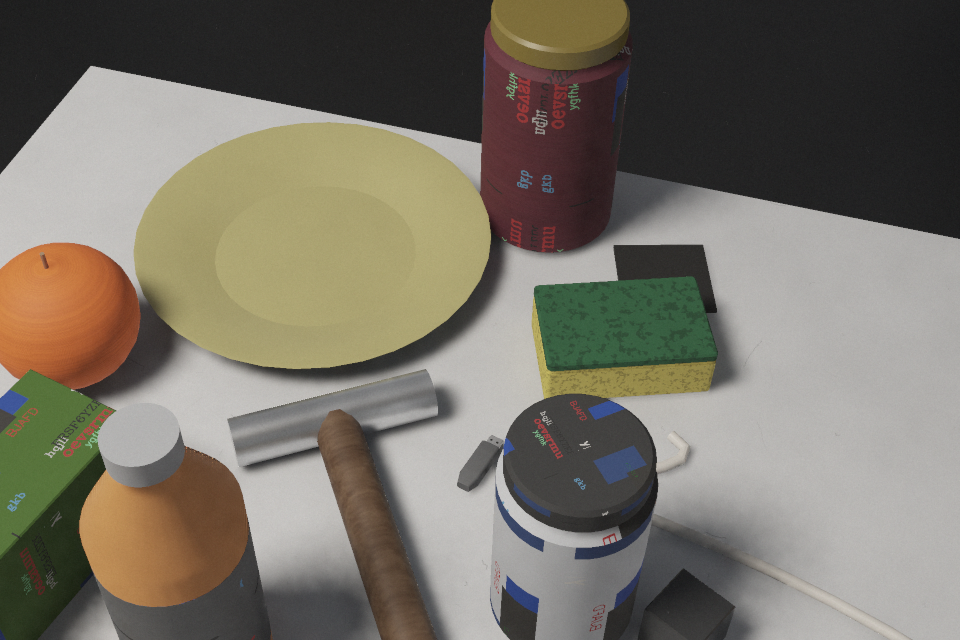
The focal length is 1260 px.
Tell me the distance between the hammer seen at (354, 480) and the sponge seen at (623, 338). No need to be exact.
Answer: 0.17 m
what depth is the sponge seen at (623, 338) at
No need to be exact.
Answer: 0.69 m
which one closer to camera, the hammer seen at (354, 480) or the point at (169, 424)?
Answer: the point at (169, 424)
